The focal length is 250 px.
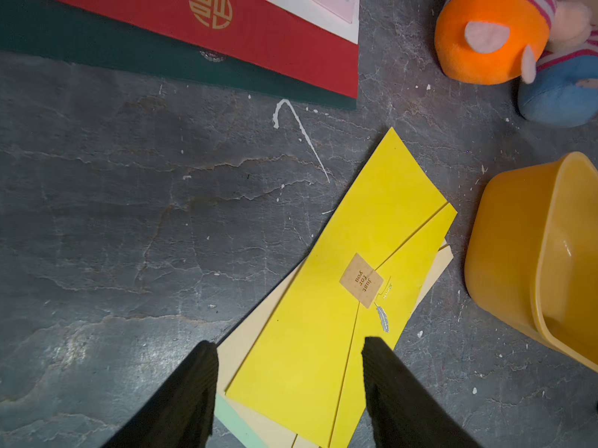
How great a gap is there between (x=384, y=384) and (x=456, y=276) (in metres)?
0.23

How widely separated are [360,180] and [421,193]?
7.0cm

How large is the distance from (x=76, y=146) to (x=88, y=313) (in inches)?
3.24

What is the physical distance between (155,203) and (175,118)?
49 mm

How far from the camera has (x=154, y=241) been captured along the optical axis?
14.2 cm

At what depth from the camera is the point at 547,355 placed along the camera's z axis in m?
0.35

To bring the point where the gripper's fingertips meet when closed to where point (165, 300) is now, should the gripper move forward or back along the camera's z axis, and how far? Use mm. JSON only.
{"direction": "forward", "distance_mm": 49}

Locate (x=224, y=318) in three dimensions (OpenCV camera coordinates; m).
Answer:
(-0.048, 0.056, 0.161)

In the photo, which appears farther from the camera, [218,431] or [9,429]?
[218,431]

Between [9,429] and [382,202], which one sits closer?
[9,429]

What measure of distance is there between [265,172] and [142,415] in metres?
0.14

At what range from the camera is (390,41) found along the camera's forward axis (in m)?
0.22

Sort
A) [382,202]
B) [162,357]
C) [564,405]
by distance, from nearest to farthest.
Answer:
[162,357], [382,202], [564,405]

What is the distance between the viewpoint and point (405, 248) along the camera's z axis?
0.23 metres

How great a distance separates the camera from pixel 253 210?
6.61 inches

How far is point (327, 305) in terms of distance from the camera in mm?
195

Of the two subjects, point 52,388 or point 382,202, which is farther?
point 382,202

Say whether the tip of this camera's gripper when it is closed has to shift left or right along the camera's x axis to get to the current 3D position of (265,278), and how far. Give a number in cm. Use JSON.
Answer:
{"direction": "left", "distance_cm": 1.9}

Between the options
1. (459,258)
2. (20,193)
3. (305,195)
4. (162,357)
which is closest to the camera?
(20,193)

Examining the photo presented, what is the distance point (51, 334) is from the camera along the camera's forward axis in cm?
12.4

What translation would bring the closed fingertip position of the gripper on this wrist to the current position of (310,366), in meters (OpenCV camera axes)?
(0.012, 0.051, 0.093)

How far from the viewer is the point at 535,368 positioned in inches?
13.23

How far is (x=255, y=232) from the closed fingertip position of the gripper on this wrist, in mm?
87

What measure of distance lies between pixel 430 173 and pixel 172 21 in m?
0.23

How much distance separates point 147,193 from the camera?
14.0 cm

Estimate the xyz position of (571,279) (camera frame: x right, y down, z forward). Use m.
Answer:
(0.347, 0.065, 0.336)

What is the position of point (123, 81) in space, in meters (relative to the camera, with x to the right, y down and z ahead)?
(-0.098, -0.074, 0.133)
